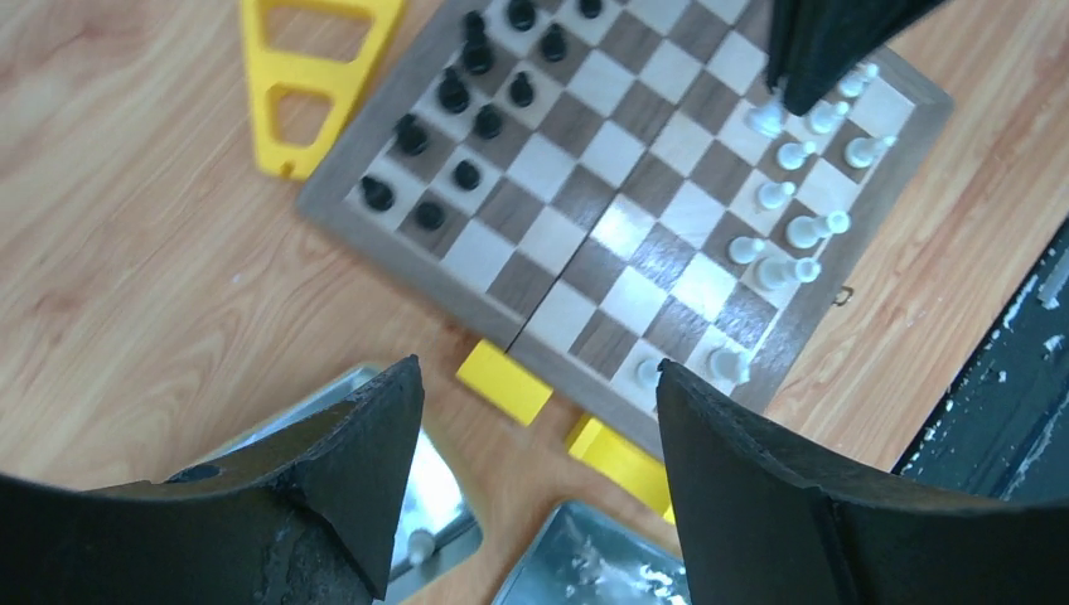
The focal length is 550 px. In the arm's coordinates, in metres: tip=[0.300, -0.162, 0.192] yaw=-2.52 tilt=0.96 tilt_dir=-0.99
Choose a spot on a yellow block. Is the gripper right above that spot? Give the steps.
Yellow block: at (496, 377)
Spot straight below the gripper: (524, 359)
Error right in the image ~ -0.016 m
Error up in the image ~ -0.010 m
Image right, in the arm's axes = (cos(yaw), sin(yaw)) = (cos(-2.52), sin(-2.52)) = (-0.813, -0.582)
Image up, in the arm's axes = (-sin(yaw), cos(yaw)) = (0.582, -0.813)
Move = error right * image right + error up * image up = -0.016 * (-0.813, -0.582) + (-0.010) * (0.582, -0.813) = (0.007, 0.017) m
Target = tip + move = (0.300, -0.162) + (0.007, 0.017) = (0.307, -0.145) m
Length of the move = sqrt(0.007**2 + 0.017**2) = 0.018 m
Lined up (within 0.02 m)? 0.018 < 0.02, so yes
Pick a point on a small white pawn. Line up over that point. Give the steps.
Small white pawn: at (862, 151)
Spot straight below the gripper: (524, 359)
Error right in the image ~ 0.202 m
Error up in the image ~ 0.125 m
Image right, in the arm's axes = (cos(yaw), sin(yaw)) = (cos(-2.52), sin(-2.52)) = (-0.813, -0.582)
Image up, in the arm's axes = (-sin(yaw), cos(yaw)) = (0.582, -0.813)
Move = error right * image right + error up * image up = 0.202 * (-0.813, -0.582) + 0.125 * (0.582, -0.813) = (-0.091, -0.219) m
Target = tip + move = (0.300, -0.162) + (-0.091, -0.219) = (0.209, -0.381) m
Length of the move = sqrt((-0.091)**2 + (-0.219)**2) = 0.237 m
Lined up before moving (within 0.02 m)? 0.237 >= 0.02, so no
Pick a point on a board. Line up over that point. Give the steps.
Board: at (572, 264)
Spot straight below the gripper: (524, 359)
Error right in the image ~ 0.028 m
Error up in the image ~ 0.054 m
Image right, in the arm's axes = (cos(yaw), sin(yaw)) = (cos(-2.52), sin(-2.52)) = (-0.813, -0.582)
Image up, in the arm's axes = (-sin(yaw), cos(yaw)) = (0.582, -0.813)
Move = error right * image right + error up * image up = 0.028 * (-0.813, -0.582) + 0.054 * (0.582, -0.813) = (0.009, -0.060) m
Target = tip + move = (0.300, -0.162) + (0.009, -0.060) = (0.309, -0.222) m
Length of the move = sqrt(0.009**2 + (-0.060)**2) = 0.061 m
Lined up before moving (within 0.02 m)? 0.061 >= 0.02, so no
